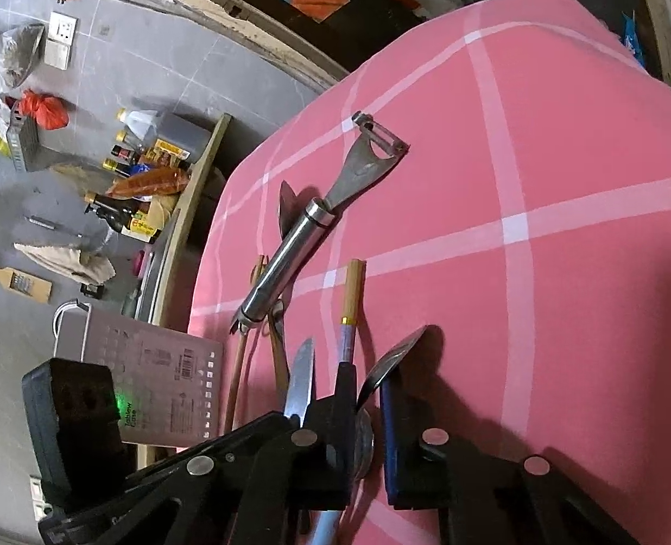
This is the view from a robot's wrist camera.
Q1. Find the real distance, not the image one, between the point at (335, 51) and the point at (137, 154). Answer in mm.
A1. roughly 615 mm

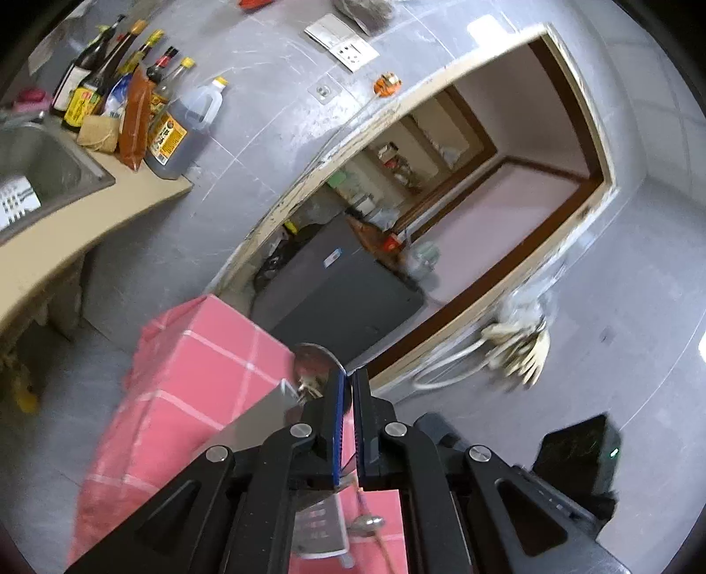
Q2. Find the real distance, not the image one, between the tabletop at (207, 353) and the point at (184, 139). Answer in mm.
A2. roughly 442 mm

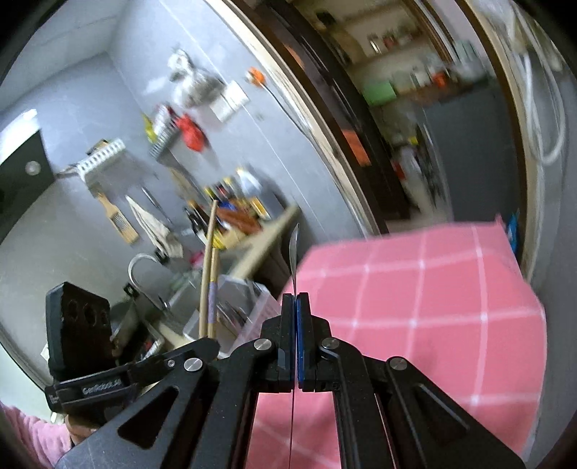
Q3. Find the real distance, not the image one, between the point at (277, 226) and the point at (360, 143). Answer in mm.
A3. roughly 954 mm

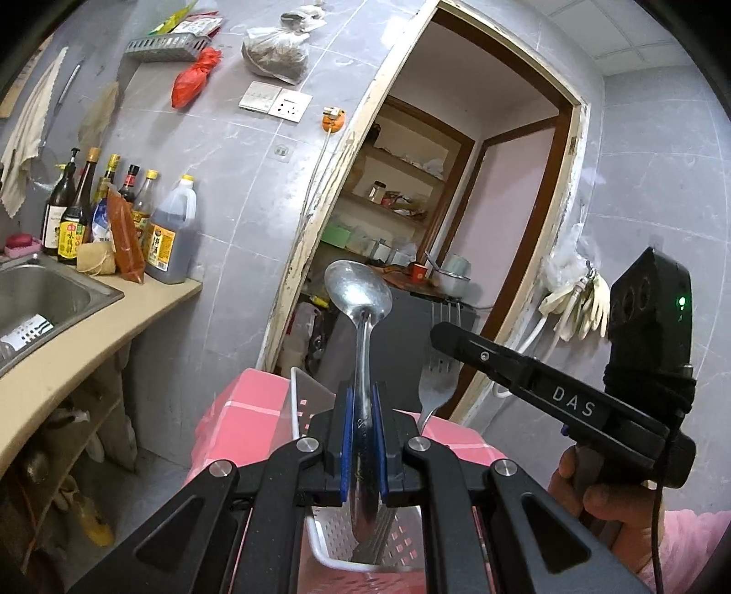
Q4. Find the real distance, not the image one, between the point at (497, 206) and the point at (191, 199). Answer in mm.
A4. roughly 1481 mm

